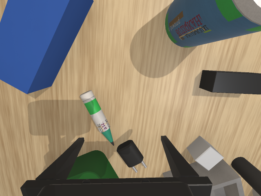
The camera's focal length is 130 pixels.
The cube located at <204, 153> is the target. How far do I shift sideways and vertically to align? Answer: 121 millimetres to the right / 58 millimetres down
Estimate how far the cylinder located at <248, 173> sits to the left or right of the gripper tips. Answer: 200 millimetres to the right
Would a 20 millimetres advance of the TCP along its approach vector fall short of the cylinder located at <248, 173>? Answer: Yes
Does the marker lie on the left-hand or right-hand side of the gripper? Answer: Left
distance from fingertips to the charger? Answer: 92 millimetres
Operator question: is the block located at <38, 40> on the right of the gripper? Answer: No
